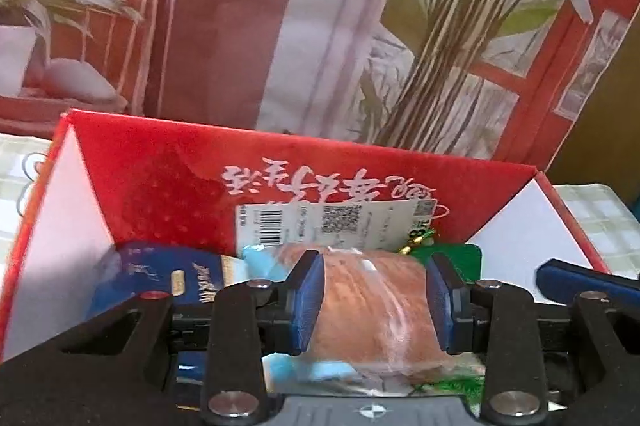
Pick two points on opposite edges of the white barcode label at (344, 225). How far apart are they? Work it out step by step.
Physical span ≈ 13.2 cm
Opposite edges: (236, 227), (429, 224)
Span in the image = sqrt((429 - 236)^2 + (227 - 224)^2) = 193 px
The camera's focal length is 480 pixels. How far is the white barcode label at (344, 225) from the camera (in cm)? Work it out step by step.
Distance = focal length * physical span / span in the image = 480 * 13.2 / 193 = 32.8 cm
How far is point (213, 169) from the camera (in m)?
0.261
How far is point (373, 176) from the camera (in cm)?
29.5
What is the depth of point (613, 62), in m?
0.566
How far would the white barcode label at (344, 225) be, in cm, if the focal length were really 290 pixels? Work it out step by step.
Distance = focal length * physical span / span in the image = 290 * 13.2 / 193 = 19.8 cm
